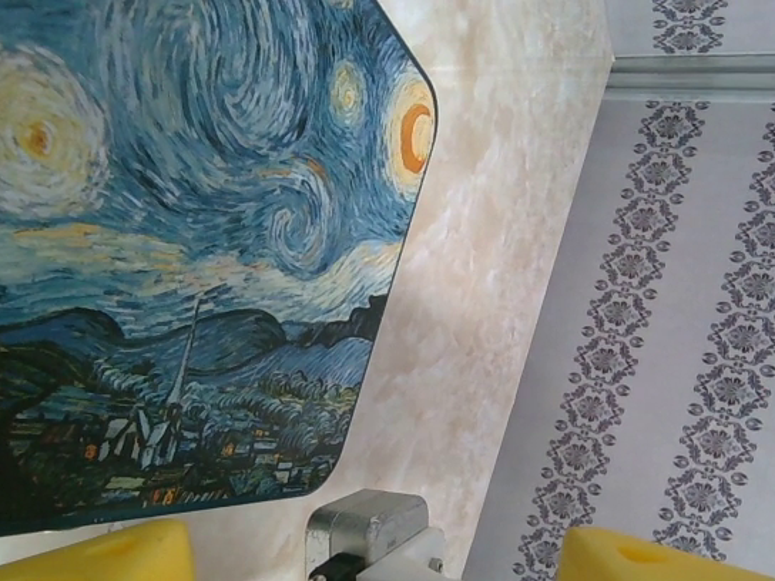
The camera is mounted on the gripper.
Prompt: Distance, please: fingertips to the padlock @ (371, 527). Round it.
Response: It's 7 centimeters.

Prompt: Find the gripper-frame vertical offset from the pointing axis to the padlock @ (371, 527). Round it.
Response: Go 5 centimeters down.

